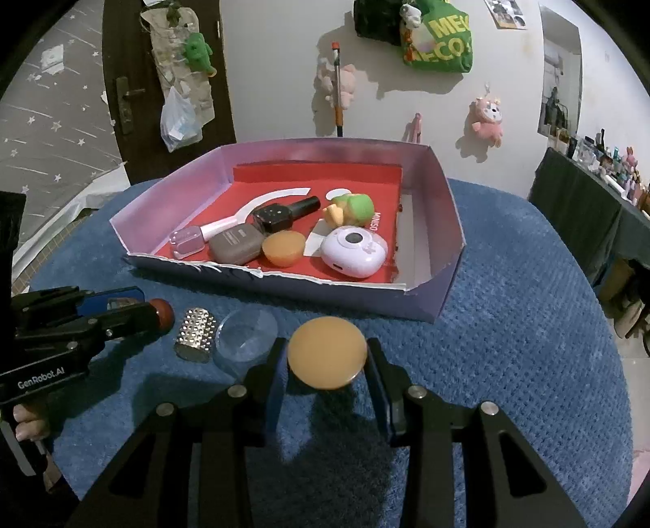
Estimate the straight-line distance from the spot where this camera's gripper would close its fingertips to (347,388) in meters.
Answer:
0.028

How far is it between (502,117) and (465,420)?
1.434m

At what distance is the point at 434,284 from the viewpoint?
5.22 inches

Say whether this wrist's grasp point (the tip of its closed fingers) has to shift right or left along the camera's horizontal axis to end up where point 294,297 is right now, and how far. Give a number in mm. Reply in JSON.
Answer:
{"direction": "left", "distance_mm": 24}

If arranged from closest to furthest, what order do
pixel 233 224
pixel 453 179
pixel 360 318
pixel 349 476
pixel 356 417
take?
pixel 349 476 < pixel 356 417 < pixel 360 318 < pixel 233 224 < pixel 453 179

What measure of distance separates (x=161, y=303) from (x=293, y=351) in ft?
0.391

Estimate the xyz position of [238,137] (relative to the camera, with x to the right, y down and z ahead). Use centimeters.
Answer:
(-55.0, -90.4, 130.5)

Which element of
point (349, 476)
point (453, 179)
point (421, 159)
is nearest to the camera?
point (349, 476)

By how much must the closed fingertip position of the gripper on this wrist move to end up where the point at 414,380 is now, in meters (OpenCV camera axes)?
(0.052, 0.022, 0.004)

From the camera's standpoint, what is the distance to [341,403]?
12.8cm

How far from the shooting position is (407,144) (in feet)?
0.874

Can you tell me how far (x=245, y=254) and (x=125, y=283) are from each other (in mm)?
157

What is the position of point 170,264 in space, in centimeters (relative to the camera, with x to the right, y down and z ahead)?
(-12.8, -1.5, 17.6)

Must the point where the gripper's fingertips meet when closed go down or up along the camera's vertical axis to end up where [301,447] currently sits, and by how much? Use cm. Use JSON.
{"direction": "down", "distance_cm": 5.1}

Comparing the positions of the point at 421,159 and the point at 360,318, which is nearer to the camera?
the point at 360,318

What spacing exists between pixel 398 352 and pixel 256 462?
10.7cm

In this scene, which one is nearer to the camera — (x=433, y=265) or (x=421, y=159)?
(x=433, y=265)

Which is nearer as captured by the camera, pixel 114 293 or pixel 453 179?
pixel 114 293

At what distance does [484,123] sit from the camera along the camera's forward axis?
2.691 ft

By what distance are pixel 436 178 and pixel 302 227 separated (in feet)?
0.477

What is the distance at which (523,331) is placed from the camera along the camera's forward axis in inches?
5.74

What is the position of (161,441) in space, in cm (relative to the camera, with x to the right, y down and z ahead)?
(-4.7, 4.5, 4.8)

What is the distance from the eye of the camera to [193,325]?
0.144 m

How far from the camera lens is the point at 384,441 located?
0.360 feet

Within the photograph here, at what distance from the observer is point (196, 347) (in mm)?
135

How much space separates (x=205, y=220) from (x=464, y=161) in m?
1.314

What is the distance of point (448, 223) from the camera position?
0.155 m
